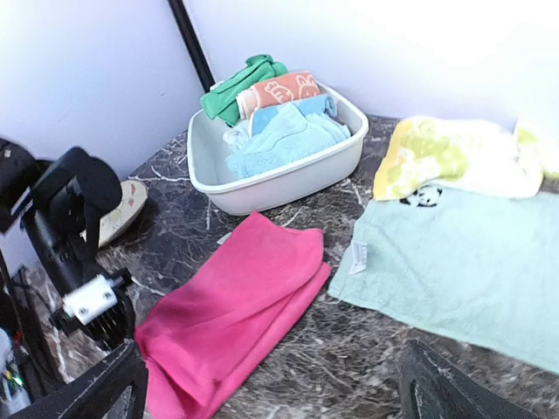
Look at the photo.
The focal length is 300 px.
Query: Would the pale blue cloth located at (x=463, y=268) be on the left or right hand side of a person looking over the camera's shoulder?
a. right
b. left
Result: a.
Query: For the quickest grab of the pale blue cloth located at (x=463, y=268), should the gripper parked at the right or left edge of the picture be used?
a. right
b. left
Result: a.
